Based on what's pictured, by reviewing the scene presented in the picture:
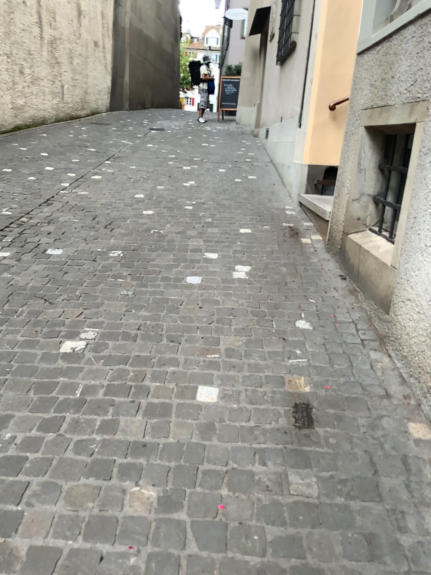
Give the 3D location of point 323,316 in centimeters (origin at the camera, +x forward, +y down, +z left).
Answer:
(266, 20, -61)

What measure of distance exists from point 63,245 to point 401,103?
2511 millimetres

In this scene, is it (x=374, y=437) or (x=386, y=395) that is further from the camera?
(x=386, y=395)

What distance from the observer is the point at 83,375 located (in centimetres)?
208

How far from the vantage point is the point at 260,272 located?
3238mm

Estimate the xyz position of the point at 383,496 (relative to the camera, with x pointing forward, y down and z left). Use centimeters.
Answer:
(152, 69, -54)

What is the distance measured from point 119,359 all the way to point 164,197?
304 centimetres

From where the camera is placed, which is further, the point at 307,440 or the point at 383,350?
the point at 383,350

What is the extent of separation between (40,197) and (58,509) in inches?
159

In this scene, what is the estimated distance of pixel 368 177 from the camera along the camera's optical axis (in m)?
3.03

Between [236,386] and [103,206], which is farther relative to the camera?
[103,206]

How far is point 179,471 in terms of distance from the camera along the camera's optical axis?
158 centimetres

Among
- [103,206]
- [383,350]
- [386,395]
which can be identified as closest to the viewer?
[386,395]

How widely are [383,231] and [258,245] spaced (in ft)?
3.92

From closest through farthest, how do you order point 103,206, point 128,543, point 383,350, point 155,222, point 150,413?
point 128,543
point 150,413
point 383,350
point 155,222
point 103,206

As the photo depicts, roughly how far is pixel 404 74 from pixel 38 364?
2.26 meters

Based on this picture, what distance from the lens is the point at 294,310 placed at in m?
2.73

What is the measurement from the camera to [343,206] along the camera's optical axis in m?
3.43

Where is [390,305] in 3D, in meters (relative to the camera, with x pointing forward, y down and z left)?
(2.33, 0.12, -0.86)

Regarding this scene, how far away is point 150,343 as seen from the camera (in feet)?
7.67

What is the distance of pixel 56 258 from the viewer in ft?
11.0

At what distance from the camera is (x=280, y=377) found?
2109mm

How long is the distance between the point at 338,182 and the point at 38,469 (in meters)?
2.76
